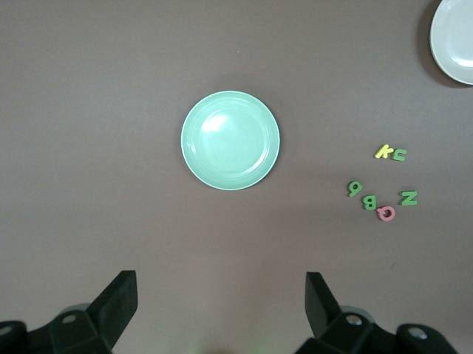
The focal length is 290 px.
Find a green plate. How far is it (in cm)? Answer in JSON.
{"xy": [230, 141], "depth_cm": 59.8}
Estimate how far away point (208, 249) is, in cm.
64.3
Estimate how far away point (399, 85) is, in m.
0.57
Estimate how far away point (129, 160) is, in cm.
61.6
